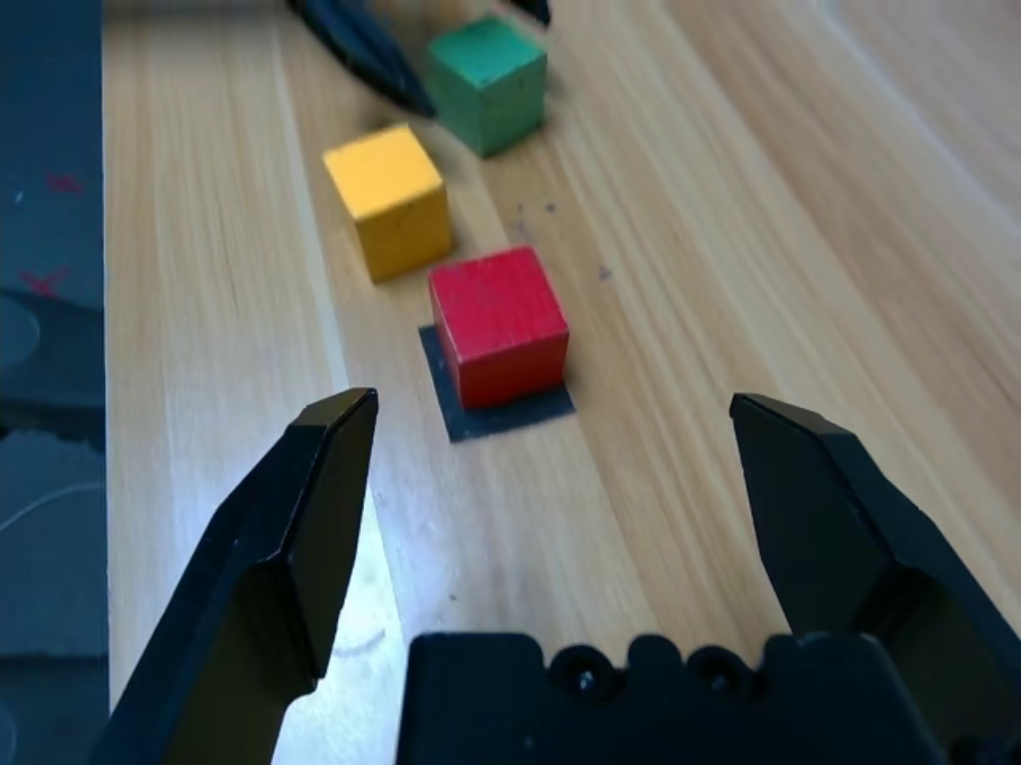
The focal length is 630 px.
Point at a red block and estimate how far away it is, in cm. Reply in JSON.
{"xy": [496, 324], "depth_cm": 21.6}
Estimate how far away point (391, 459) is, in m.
0.23
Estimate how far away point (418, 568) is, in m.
0.21
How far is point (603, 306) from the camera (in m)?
0.27
